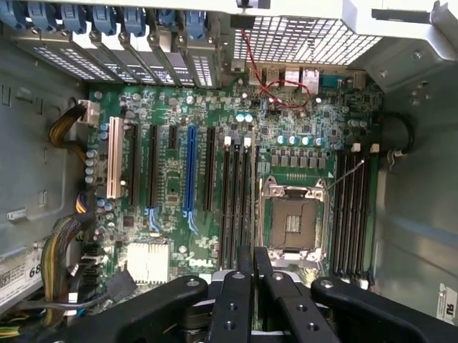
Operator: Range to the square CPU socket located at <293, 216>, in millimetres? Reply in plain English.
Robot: The camera is separated from the square CPU socket located at <293, 216> by 311 millimetres.
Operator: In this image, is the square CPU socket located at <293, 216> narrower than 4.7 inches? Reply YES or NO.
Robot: YES
